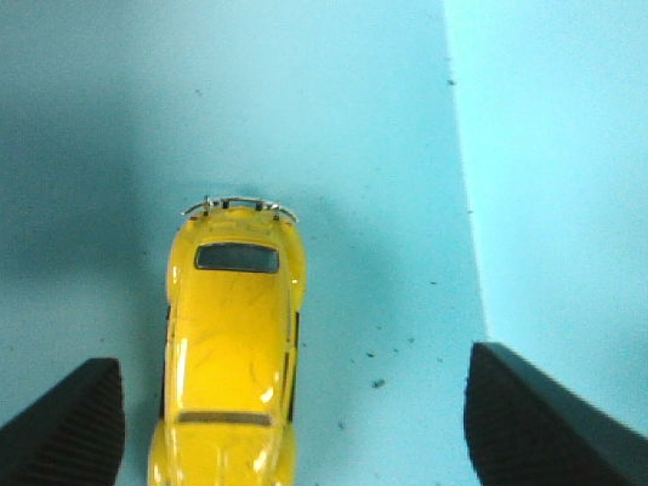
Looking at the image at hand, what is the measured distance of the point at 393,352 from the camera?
230 millimetres

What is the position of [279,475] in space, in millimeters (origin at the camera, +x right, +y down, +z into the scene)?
(-14, 73, 189)

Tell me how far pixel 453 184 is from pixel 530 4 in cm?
7.4

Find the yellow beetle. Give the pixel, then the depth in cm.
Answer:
(227, 384), 18.3 cm

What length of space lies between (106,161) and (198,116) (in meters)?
0.039

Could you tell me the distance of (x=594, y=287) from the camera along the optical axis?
6.82 inches

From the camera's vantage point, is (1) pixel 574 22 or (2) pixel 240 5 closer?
(1) pixel 574 22

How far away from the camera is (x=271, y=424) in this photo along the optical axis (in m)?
0.184

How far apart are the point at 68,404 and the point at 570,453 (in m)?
0.070

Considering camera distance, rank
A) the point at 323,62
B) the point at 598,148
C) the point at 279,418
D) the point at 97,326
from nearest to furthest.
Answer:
the point at 598,148, the point at 279,418, the point at 97,326, the point at 323,62

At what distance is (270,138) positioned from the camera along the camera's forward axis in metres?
0.234

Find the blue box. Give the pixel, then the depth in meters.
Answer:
(552, 153), 0.184 meters

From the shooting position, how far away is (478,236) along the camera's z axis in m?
0.232

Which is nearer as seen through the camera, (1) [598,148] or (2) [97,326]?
(1) [598,148]

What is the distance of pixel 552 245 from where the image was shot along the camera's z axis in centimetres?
18.9

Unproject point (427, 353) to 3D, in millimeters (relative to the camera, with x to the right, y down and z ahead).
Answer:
(40, 42, 231)

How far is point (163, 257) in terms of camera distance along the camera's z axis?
0.224 metres

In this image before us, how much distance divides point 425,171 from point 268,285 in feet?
0.287

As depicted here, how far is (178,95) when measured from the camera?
0.232m
